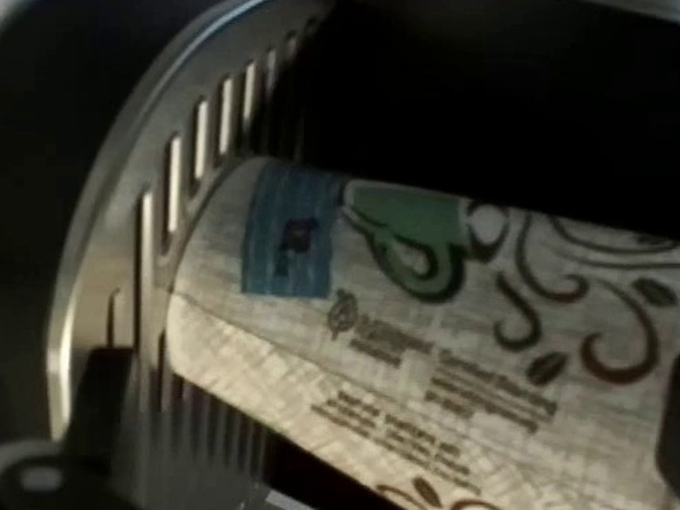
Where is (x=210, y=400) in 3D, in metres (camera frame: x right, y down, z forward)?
(-0.036, 0.040, 0.267)

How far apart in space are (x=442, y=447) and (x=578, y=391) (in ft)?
0.095

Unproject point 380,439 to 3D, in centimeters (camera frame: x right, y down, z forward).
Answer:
(0.8, 3.8, 20.5)

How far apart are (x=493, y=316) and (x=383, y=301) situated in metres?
0.022

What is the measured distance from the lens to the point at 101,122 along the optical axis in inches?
7.26

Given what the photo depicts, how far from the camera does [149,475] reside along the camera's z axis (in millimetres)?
243

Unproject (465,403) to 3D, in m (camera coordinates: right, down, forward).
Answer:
(0.024, 0.029, 0.194)

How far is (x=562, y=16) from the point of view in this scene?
9.39 inches

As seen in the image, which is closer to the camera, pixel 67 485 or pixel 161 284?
pixel 67 485

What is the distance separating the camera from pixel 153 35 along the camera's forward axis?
0.196 m

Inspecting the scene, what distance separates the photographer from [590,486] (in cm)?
18.5

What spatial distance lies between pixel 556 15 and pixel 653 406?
101 millimetres

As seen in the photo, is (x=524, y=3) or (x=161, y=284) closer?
(x=161, y=284)

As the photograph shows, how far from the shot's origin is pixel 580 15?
237mm

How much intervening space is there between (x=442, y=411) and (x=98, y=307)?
0.071 meters

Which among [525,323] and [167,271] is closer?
[525,323]

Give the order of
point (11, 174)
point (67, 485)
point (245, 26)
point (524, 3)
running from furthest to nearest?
point (524, 3) > point (245, 26) > point (11, 174) > point (67, 485)

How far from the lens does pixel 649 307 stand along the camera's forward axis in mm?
191

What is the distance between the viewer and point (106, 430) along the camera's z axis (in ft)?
0.409

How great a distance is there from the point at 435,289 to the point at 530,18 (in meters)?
0.079

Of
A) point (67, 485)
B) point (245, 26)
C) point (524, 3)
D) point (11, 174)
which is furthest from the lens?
point (524, 3)

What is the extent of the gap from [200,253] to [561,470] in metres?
0.088

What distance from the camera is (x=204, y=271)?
0.217 meters
